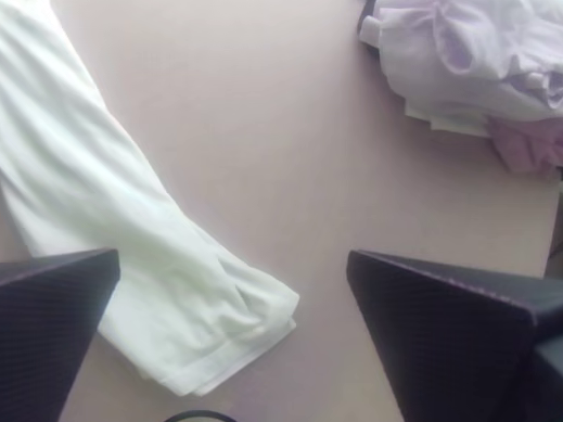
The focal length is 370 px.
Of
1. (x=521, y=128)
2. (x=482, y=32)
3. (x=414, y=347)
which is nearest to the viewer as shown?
(x=414, y=347)

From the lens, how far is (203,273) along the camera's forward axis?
0.310 metres

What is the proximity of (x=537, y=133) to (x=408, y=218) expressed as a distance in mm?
168

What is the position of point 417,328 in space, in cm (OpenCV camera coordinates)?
(3.1, 2.7, 7.8)

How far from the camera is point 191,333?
1.000ft

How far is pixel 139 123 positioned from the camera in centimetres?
35.2

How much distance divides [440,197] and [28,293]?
1.209 feet

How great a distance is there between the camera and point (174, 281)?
314 mm

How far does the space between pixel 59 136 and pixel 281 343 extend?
11.81 inches

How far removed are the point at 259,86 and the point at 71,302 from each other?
1.065 ft

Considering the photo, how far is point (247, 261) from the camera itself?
34.3 cm

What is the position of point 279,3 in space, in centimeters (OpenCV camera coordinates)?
(0.2, -23.3, 37.6)

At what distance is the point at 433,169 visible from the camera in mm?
362

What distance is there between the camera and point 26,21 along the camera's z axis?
0.340 m

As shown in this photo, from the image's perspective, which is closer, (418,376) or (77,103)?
(418,376)

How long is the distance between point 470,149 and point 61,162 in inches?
16.72

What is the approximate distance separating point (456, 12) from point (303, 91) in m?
0.174

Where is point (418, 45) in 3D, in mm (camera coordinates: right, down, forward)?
(127, -144, 296)

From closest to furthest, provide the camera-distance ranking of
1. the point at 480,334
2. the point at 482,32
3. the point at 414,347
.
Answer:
the point at 480,334, the point at 414,347, the point at 482,32

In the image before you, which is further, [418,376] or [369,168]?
[369,168]

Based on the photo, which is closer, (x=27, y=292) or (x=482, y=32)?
(x=27, y=292)

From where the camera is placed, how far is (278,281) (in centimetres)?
33.6

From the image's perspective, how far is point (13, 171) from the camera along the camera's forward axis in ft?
1.004
